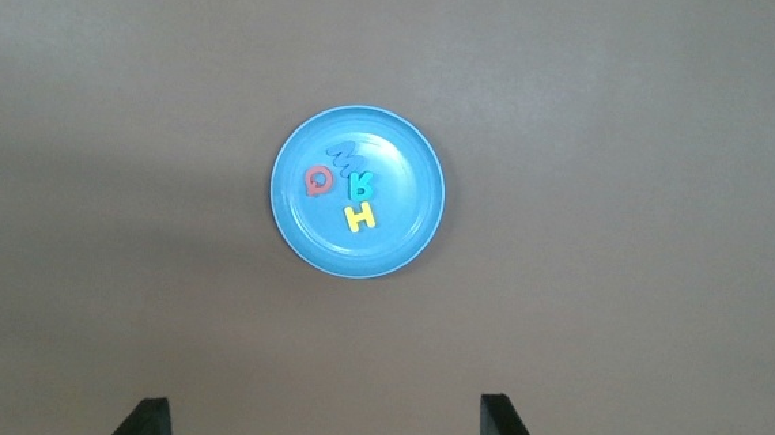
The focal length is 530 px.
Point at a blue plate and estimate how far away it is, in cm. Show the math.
Pixel: (356, 176)
Edge pixels: (271, 192), (443, 192)
Size in pixels = 443 - 271 = 172 px
Physical size ~ 19.7 cm
Distance from the camera = focal length * physical size / size in pixels = 530 * 19.7 / 172 = 60.7 cm
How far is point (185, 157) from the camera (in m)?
0.63
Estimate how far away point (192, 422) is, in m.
0.68
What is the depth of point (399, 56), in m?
0.59
